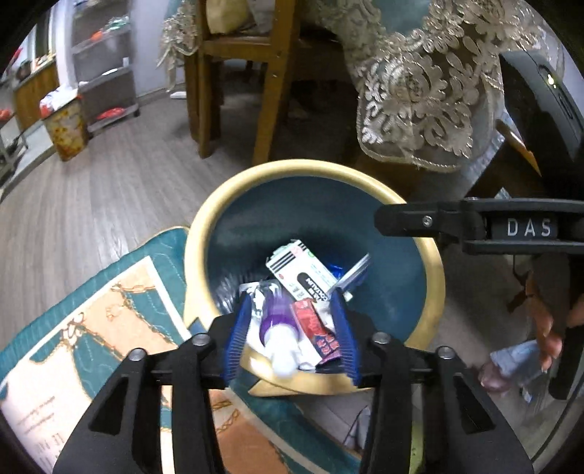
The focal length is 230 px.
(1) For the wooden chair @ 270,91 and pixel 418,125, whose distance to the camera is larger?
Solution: I think the wooden chair @ 270,91.
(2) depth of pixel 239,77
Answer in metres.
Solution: 1.304 m.
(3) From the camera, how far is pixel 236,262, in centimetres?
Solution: Around 29.5 cm.
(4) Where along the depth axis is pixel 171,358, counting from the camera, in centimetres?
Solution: Maybe 7.2 cm.
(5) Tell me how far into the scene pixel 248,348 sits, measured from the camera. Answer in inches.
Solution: I'd estimate 5.6 in.
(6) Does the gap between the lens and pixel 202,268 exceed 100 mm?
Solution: Yes
